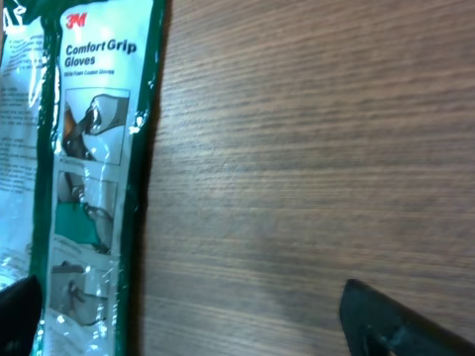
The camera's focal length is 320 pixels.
Report the horizontal and vertical correction that brings the gripper in line with the packet at pixel <80, 57>.
(A) left by 2.5 inches and up by 2.3 inches
(B) right by 2.5 inches and up by 2.3 inches
(C) left by 2.5 inches and down by 2.3 inches
(D) right by 2.5 inches and down by 2.3 inches
A
How far in front of the end effector tip, along its axis, is the packet at pixel <80, 57>?
(A) 9.3 inches
(B) 4.7 inches
(C) 6.6 inches
(D) 3.3 inches
B
